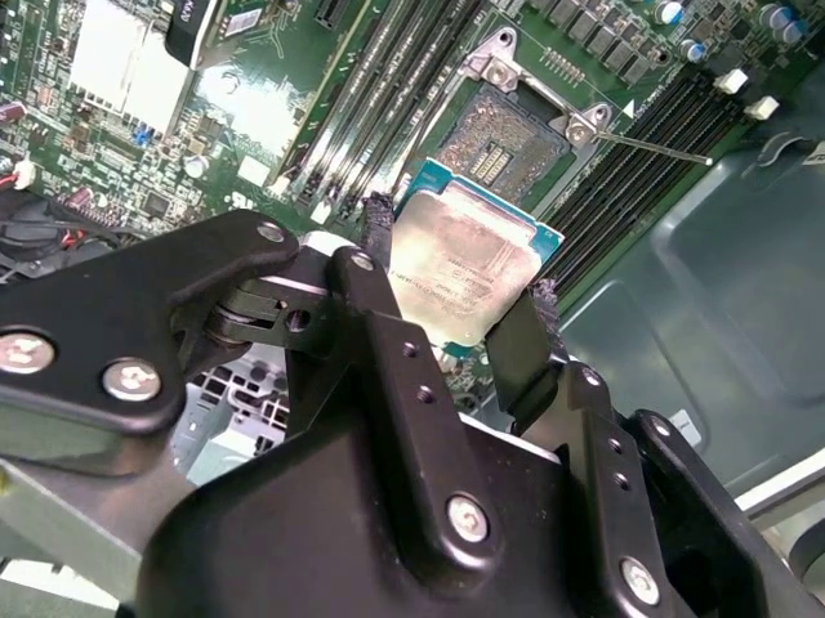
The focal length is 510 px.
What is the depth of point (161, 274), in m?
0.079
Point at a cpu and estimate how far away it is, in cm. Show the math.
Location: (464, 264)
Endpoints: (392, 224), (515, 299)
Span in pixels = sqrt((515 - 392)**2 + (299 - 224)**2) = 144 px
True span ~ 4.2 cm
Depth = focal length * true span / span in pixels = 510 * 4.2 / 144 = 14.9 cm
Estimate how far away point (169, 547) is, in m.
0.052
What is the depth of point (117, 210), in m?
0.268
